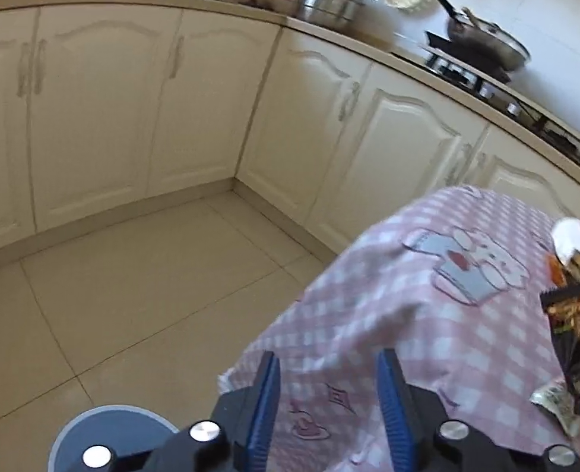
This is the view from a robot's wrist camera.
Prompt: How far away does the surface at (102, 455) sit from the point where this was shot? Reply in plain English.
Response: The estimated depth of the surface at (102, 455) from the camera is 6 cm.

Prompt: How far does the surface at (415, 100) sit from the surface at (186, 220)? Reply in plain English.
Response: The straight-line distance between the surface at (186, 220) and the surface at (415, 100) is 90 cm.

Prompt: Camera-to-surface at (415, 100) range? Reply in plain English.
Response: The distance between the lens and the surface at (415, 100) is 97 cm.

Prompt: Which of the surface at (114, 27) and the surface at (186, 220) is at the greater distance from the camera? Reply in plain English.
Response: Of the surface at (114, 27) and the surface at (186, 220), the more remote from the camera is the surface at (186, 220).

